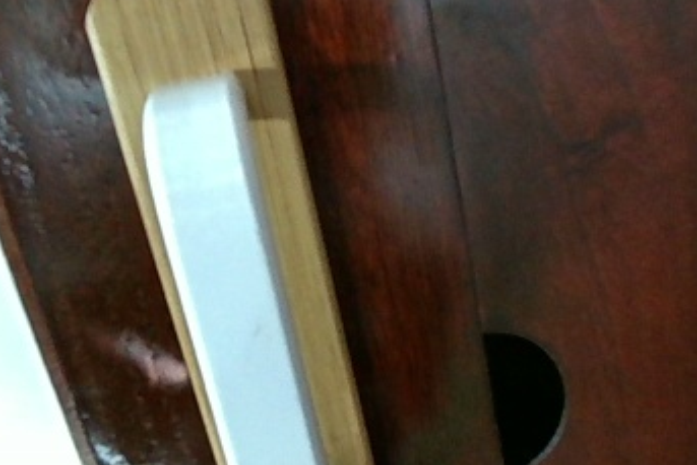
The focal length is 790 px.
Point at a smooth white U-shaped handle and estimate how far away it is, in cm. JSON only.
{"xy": [202, 173], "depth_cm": 11.6}
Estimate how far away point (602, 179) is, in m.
0.177
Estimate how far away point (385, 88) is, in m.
0.149
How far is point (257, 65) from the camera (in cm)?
13.7
